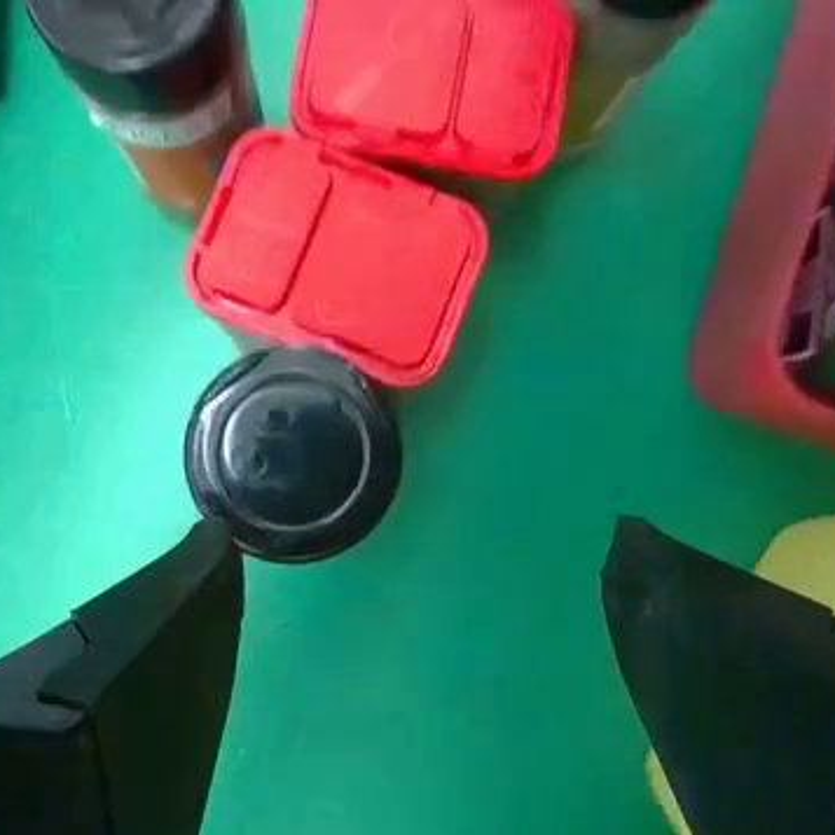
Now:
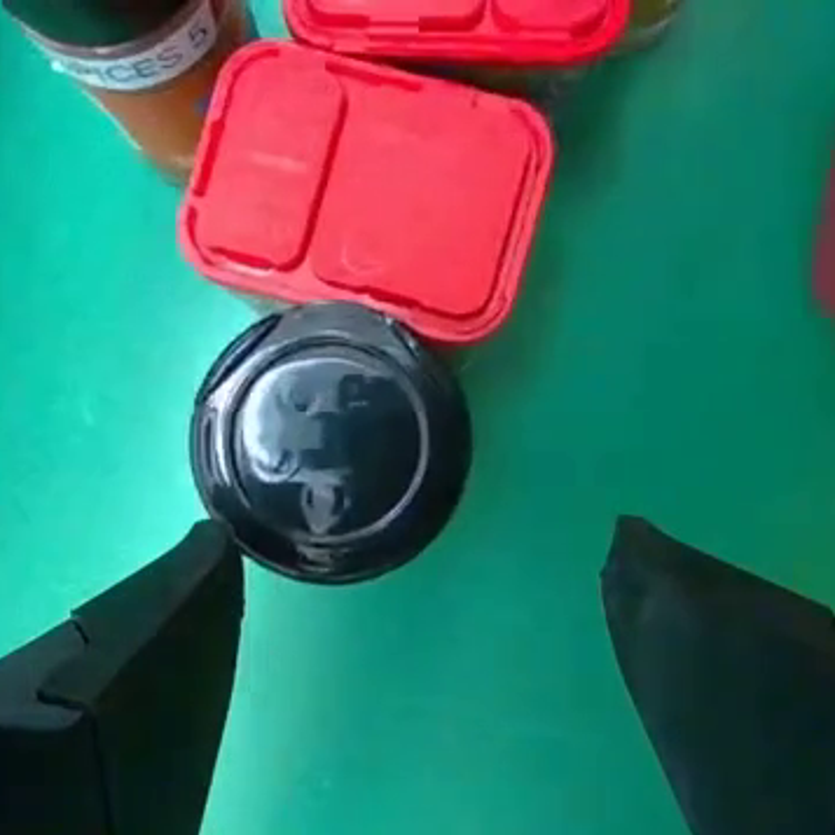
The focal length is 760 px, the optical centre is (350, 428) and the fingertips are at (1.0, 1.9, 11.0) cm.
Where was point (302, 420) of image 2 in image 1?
[275, 437]
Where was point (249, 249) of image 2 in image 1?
[241, 292]
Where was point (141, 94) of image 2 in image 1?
[162, 152]
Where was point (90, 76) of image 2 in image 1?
[123, 132]
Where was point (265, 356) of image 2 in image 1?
[249, 383]
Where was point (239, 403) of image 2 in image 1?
[227, 419]
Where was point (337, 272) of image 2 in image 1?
[310, 319]
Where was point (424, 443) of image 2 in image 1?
[366, 462]
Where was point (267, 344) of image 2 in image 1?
[252, 374]
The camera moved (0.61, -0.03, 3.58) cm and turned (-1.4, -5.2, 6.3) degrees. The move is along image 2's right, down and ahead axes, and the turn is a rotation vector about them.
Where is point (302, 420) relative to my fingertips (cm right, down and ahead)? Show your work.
In image 1: (275, 437)
Lens distortion: small
Corrected for the turn = (275, 437) rotated by (1.4, 5.2, -6.3) degrees = (344, 423)
Shift in x = 344 - 302 = 42 px
Pixels from centre = 344 - 350 = -6 px
Depth = (focal length * move right - pixels from centre * move ahead) / shift = (760 * 0.61 - (-6) * 3.58) / 42 = (463.6 - (-21.48)) / 42 = 485.08 / 42 = 11.5 cm
Right of the camera = (x - centre x) * depth / focal length = (302 - 350) * 11.5 / 760 = -0.7 cm
Down from the camera = (y - centre y) * depth / focal length = (420 - 428) * 11.5 / 760 = -0.1 cm
From the fingertips = (right, down, depth) - fingertips = (-0.7, -0.1, 11.5) - (1.0, 1.9, 11.0) = (-1.7, -2.0, 0.5) cm
If I closed now, would that point be between the fingertips? maybe
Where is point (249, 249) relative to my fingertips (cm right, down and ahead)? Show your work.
In image 1: (241, 292)
Lens distortion: small
Corrected for the turn = (241, 292) rotated by (1.4, 5.2, -6.3) degrees = (295, 283)
Shift in x = 295 - 249 = 46 px
Pixels from centre = 295 - 350 = -55 px
Depth = (focal length * move right - pixels from centre * move ahead) / shift = (760 * 0.61 - (-55) * 3.58) / 46 = (463.6 - (-196.9)) / 46 = 660.5 / 46 = 14.4 cm
Right of the camera = (x - centre x) * depth / focal length = (249 - 350) * 14.4 / 760 = -1.9 cm
Down from the camera = (y - centre y) * depth / focal length = (249 - 428) * 14.4 / 760 = -3.4 cm
From the fingertips = (right, down, depth) - fingertips = (-1.9, -3.4, 14.4) - (1.0, 1.9, 11.0) = (-2.9, -5.3, 3.4) cm
If I closed now, would that point be between the fingertips? no
